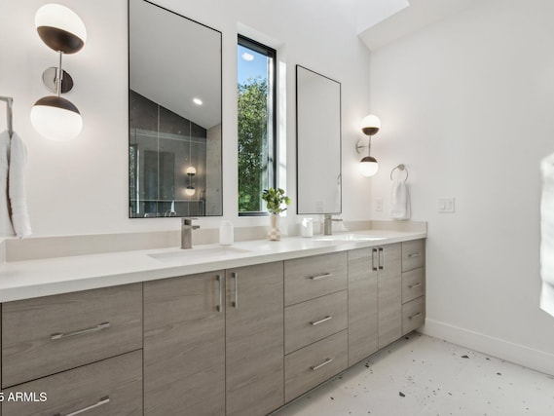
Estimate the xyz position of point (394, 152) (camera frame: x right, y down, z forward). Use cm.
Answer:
(108, -51, 267)

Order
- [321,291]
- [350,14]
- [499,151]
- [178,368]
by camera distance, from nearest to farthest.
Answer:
1. [178,368]
2. [321,291]
3. [499,151]
4. [350,14]

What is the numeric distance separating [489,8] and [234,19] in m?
1.86

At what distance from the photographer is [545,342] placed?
1862 millimetres

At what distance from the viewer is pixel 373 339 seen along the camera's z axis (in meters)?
1.98

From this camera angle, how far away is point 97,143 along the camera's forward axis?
1.47 meters

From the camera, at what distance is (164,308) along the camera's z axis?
111 centimetres

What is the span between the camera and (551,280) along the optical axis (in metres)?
1.83

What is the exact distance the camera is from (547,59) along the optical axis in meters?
1.85

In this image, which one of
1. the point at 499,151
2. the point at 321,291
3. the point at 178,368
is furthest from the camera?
the point at 499,151

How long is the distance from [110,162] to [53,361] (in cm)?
92

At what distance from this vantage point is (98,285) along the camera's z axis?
0.98 metres

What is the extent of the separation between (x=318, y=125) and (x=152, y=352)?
1997 mm

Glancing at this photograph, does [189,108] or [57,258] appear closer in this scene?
[57,258]

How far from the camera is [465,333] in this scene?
7.30ft

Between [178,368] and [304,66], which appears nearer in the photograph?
[178,368]

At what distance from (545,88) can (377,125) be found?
45.4 inches

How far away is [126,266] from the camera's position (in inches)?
44.4

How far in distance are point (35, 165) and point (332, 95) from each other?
6.93 ft

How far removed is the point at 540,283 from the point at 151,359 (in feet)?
7.62

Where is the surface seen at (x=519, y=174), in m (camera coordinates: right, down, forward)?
(1.66, -0.23, 1.97)

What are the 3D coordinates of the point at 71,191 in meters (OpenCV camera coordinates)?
(-0.94, -0.08, 1.40)

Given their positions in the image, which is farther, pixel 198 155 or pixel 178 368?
pixel 198 155
